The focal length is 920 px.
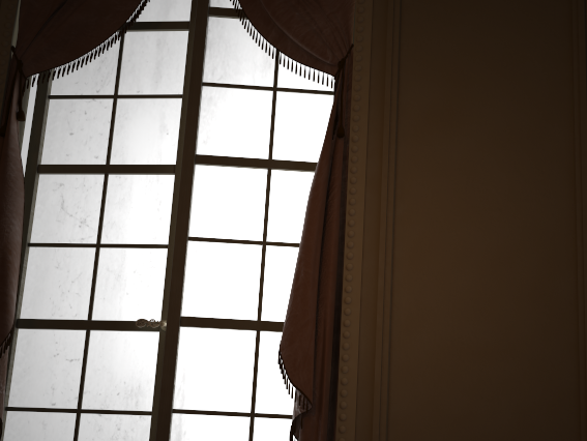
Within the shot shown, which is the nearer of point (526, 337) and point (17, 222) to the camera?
point (526, 337)

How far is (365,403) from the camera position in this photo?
2.93 metres

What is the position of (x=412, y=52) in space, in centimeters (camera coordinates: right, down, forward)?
(42, -59, 326)

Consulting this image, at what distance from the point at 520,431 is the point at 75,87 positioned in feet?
7.36

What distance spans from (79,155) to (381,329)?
4.86 ft

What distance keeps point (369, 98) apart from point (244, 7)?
2.18 feet

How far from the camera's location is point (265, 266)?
3.38m

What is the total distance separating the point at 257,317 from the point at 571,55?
1404 millimetres

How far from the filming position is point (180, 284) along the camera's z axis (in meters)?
3.33

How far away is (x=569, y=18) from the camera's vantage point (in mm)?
2998

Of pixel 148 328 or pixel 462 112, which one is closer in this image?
pixel 462 112

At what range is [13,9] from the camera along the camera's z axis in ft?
11.9

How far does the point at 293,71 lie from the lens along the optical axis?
362cm

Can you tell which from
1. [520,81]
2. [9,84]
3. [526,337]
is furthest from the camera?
[9,84]

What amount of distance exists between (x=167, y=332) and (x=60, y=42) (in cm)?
120

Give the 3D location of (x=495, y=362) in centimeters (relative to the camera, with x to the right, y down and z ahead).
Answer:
(62, 44, 278)

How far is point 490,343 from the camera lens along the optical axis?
9.22 ft

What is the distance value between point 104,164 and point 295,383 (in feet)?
4.22

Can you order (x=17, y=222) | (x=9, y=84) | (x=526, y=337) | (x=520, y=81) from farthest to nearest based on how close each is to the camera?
(x=9, y=84)
(x=17, y=222)
(x=520, y=81)
(x=526, y=337)

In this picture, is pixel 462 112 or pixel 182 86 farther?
pixel 182 86

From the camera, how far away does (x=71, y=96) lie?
12.4 ft

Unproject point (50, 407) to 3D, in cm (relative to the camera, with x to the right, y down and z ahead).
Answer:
(-89, 69, 340)

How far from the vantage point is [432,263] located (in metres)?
2.98
